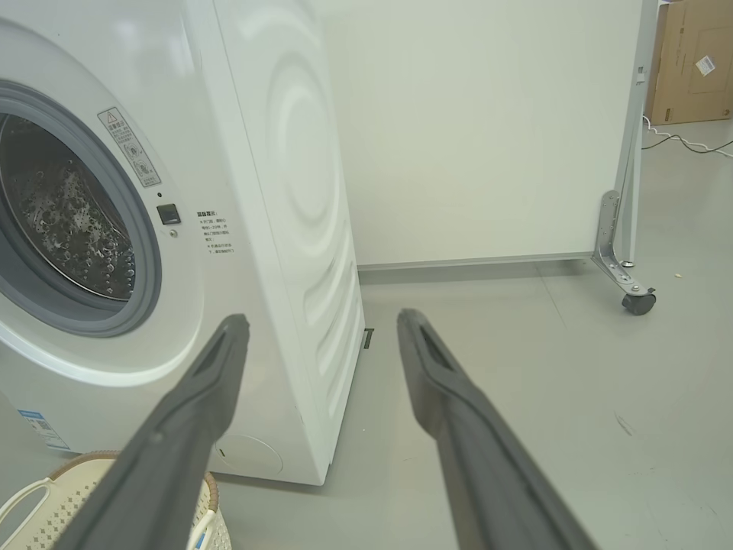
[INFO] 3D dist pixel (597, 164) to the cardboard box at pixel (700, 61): 164.8 centimeters
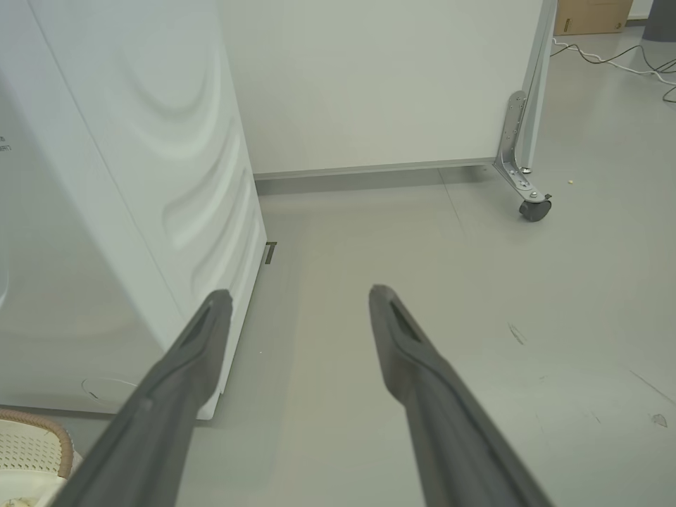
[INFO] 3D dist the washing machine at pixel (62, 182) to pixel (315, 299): 50.5 centimeters
